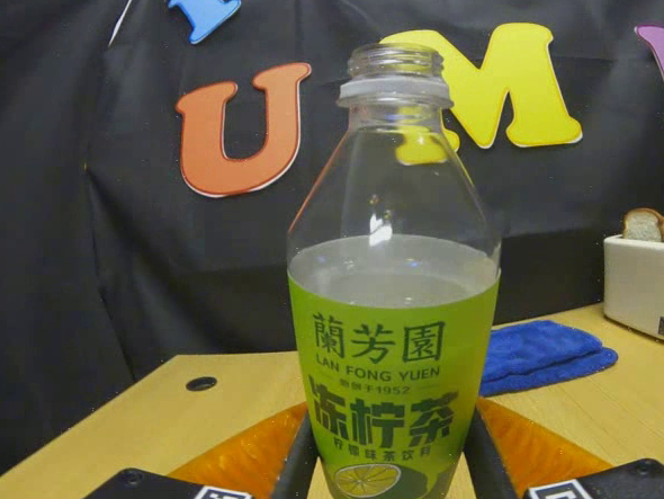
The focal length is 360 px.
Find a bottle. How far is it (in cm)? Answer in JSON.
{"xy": [392, 243], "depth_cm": 8.1}
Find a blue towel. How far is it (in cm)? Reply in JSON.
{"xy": [543, 353], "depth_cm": 40.3}
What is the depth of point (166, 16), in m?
0.64
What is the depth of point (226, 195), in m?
0.63
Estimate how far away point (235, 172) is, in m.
0.63
